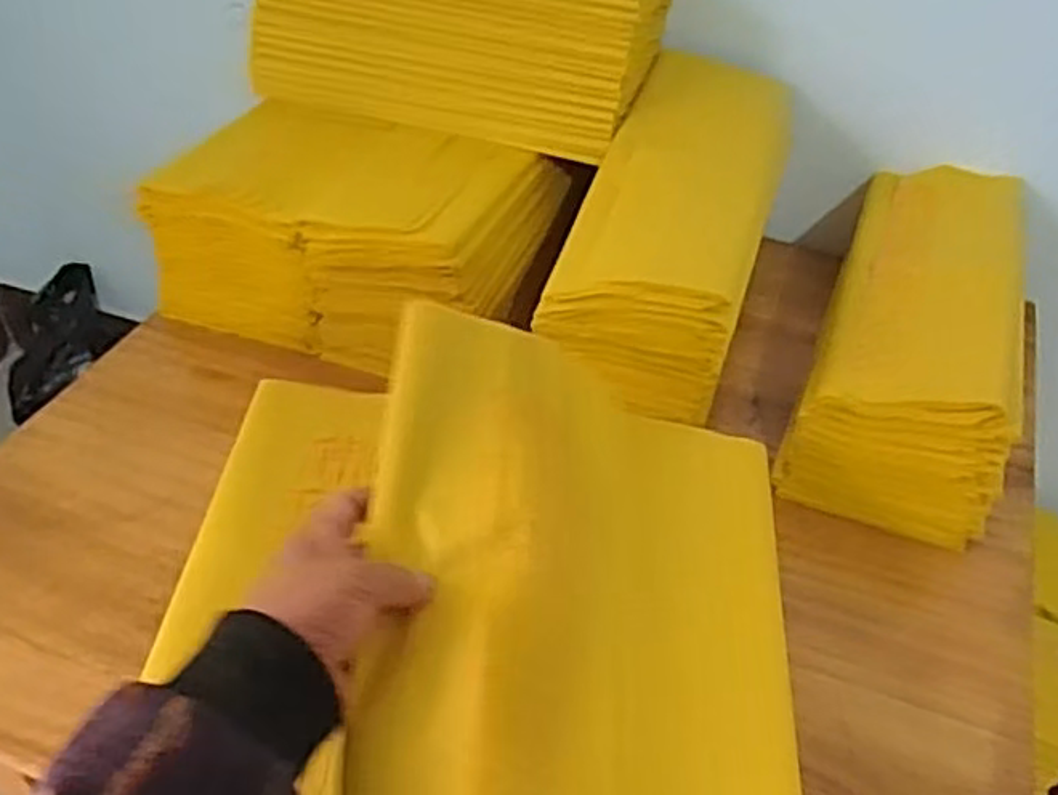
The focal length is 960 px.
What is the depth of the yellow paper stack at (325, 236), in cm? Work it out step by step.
Endpoints: (135, 191), (528, 268)
Physical size: about 31.2 cm
Size in pixels = sqrt((528 - 135)^2 + (268 - 191)^2) = 400 px
Depth = focal length * physical size / size in pixels = 960 * 31.2 / 400 = 74.9 cm
